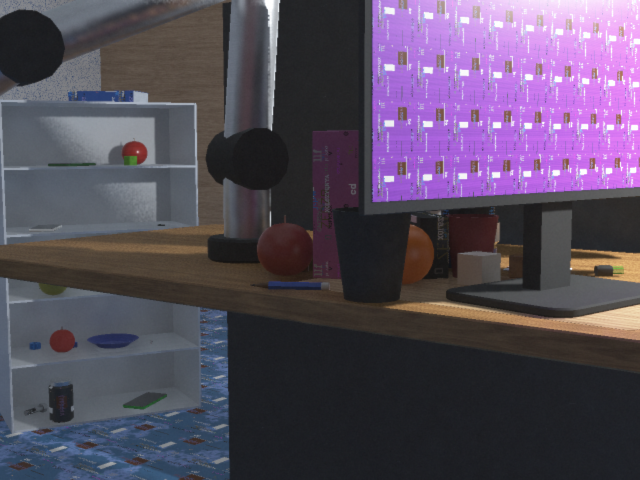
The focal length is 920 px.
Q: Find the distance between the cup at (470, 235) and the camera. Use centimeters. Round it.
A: The depth is 116 centimetres.
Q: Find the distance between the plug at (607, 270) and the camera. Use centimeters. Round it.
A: The depth is 119 centimetres.
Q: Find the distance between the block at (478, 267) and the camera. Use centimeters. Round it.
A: The depth is 111 centimetres.
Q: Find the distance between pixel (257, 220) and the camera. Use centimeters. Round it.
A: The depth is 137 centimetres.
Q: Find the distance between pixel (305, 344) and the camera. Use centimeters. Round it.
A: The depth is 195 centimetres.
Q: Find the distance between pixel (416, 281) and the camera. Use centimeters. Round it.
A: The depth is 113 centimetres.
